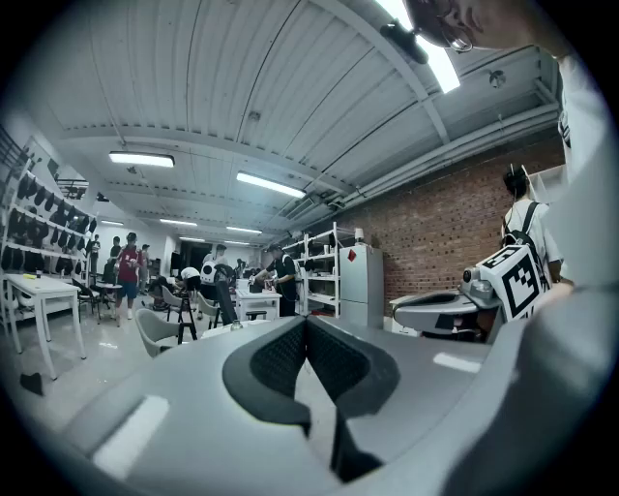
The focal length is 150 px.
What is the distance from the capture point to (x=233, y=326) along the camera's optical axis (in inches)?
27.12

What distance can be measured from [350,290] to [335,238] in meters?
0.901

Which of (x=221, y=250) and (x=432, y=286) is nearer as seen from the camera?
(x=432, y=286)

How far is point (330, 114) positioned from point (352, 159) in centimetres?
92.0

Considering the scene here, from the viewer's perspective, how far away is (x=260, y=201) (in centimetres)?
370.6

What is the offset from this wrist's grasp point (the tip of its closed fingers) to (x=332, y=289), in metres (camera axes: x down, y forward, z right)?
(0.814, 2.628, 0.529)

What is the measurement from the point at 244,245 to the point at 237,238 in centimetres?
41.0

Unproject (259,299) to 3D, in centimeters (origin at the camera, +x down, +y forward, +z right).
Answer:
(75.5, 187.4, -61.5)

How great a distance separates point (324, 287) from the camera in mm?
3025

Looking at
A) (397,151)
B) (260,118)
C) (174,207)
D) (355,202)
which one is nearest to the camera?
(260,118)

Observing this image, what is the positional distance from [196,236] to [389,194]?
5.678 m

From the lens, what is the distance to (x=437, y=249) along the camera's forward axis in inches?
63.64

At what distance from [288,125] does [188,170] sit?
2075 millimetres

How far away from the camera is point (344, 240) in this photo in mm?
3020

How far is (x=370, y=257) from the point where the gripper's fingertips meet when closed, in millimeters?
2211

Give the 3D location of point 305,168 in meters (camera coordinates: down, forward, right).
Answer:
(-1.324, 2.338, 0.009)

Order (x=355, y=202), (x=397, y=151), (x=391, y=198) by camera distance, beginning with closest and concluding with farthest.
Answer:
(x=397, y=151) < (x=391, y=198) < (x=355, y=202)

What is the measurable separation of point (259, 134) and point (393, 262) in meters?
2.829

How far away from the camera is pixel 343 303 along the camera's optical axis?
7.284 feet

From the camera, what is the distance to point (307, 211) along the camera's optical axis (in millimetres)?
3608

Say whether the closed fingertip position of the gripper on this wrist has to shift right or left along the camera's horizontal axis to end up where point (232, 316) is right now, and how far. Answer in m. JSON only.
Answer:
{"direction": "left", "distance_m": 0.686}

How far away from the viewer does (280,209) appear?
382.4cm

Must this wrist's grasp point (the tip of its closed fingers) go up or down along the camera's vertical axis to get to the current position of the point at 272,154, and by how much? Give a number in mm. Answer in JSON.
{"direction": "up", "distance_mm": 1460}

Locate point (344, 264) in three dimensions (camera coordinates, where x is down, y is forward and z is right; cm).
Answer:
(33.1, 231.5, 65.6)

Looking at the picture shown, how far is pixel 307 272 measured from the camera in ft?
10.276

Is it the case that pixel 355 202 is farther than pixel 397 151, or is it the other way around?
pixel 355 202

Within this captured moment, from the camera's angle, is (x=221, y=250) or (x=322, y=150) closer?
(x=322, y=150)
